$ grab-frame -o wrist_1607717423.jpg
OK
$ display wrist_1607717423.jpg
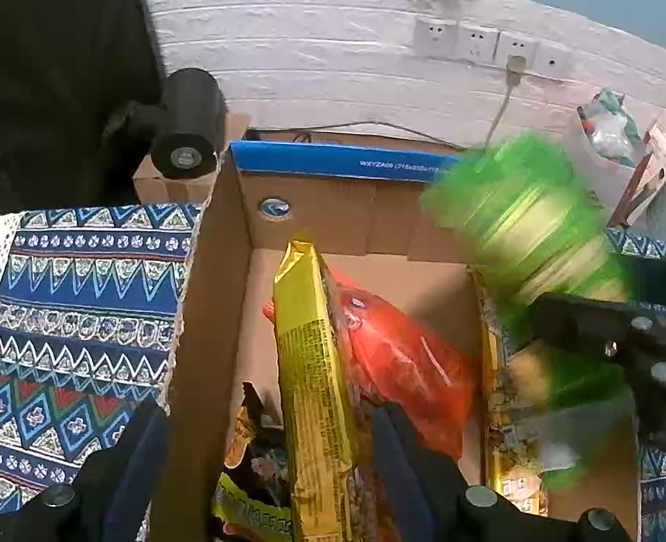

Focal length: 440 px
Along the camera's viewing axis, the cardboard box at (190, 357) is 19.9 centimetres out.
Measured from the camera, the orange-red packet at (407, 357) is 24.8 centimetres away.
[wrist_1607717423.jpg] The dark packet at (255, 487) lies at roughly 19.5 centimetres from the camera.
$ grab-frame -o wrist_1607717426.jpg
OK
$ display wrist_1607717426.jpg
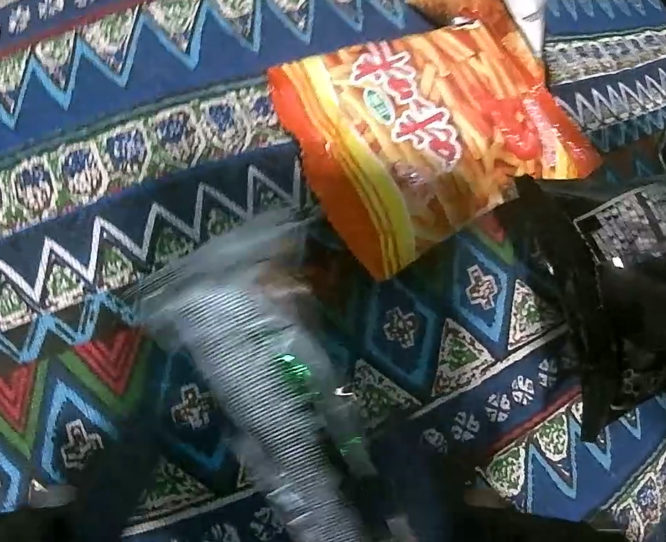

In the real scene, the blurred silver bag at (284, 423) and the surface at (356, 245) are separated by 5.7 centimetres, point to point.
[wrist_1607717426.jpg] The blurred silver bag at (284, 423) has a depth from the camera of 10.5 centimetres.
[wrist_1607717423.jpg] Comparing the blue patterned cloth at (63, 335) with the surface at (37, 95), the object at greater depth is the surface at (37, 95).
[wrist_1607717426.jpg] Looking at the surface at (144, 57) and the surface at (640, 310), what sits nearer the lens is the surface at (640, 310).
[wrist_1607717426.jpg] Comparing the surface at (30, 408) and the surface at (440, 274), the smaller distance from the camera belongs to the surface at (30, 408).
